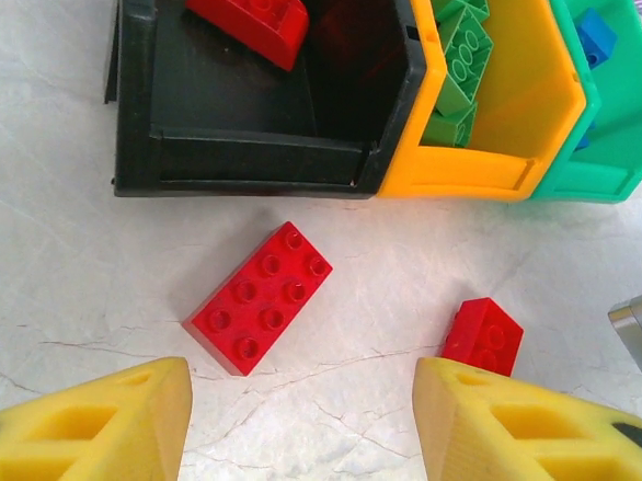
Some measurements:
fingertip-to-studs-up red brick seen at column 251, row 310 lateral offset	2.0 centimetres left
